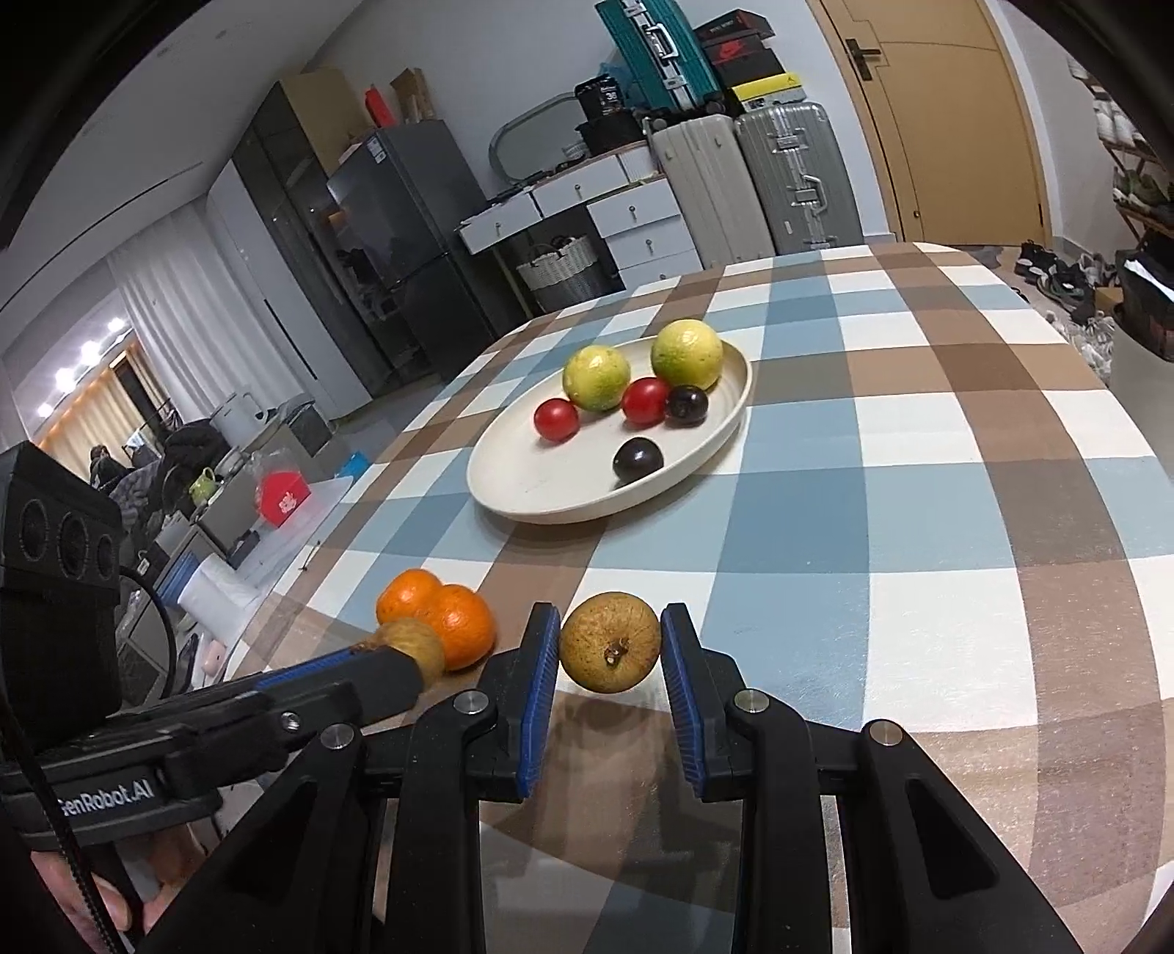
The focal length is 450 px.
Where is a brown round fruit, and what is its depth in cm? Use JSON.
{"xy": [609, 643], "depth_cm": 11.2}
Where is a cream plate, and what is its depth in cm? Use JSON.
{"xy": [527, 478], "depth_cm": 30.1}
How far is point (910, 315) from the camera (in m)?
0.28
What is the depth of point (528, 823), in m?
0.13
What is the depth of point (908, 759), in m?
0.06
